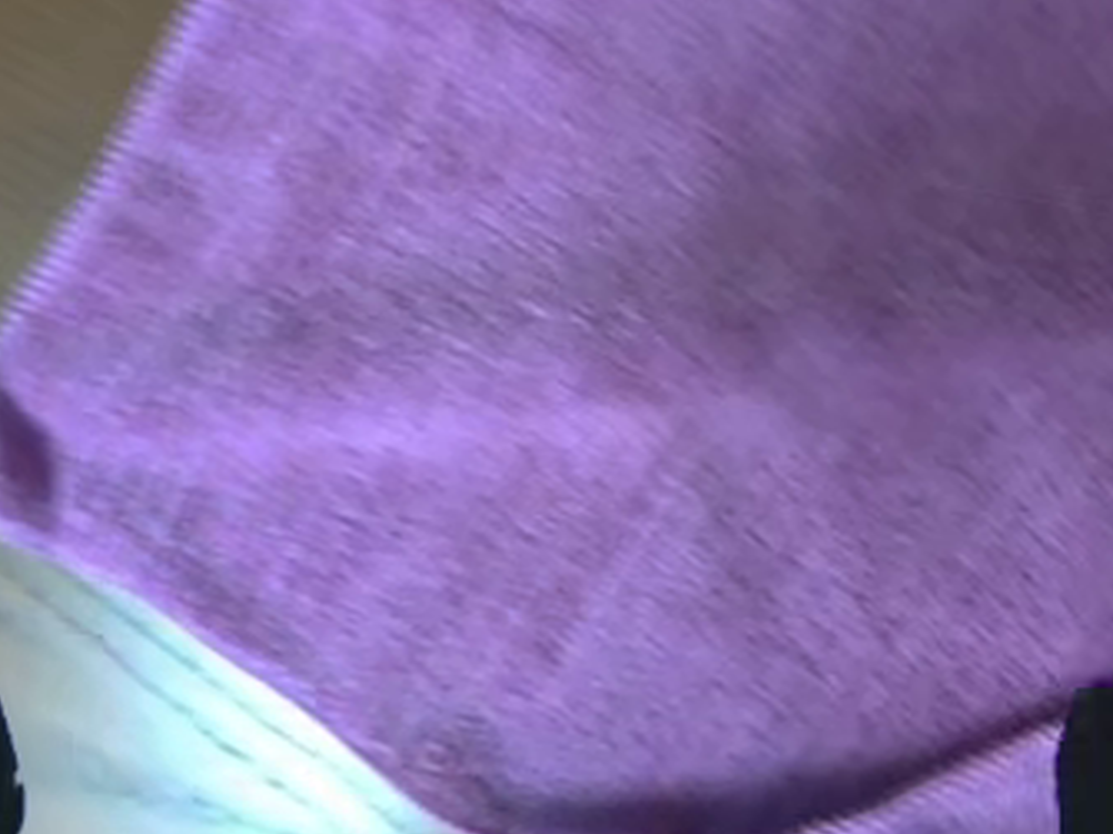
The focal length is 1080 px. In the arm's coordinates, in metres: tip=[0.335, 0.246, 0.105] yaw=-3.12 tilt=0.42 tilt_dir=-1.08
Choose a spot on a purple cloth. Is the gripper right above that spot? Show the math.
Purple cloth: at (799, 310)
Going straight down, the gripper lands at: (641, 527)
Error right in the image: about 0.029 m
Error up in the image: about 0.042 m
Image right, in the arm's axes = (cos(yaw), sin(yaw)) = (cos(-3.12), sin(-3.12)) = (-1.000, -0.022)
Image up, in the arm's axes = (-sin(yaw), cos(yaw)) = (0.022, -1.000)
Move = error right * image right + error up * image up = 0.029 * (-1.000, -0.022) + 0.042 * (0.022, -1.000) = (-0.028, -0.043) m
Goal = tip + move = (0.335, 0.246) + (-0.028, -0.043) = (0.307, 0.203) m
Length of the move = sqrt((-0.028)^2 + (-0.043)^2) = 0.051 m
Lined up (within 0.02 m)? 0.051 >= 0.02, so no
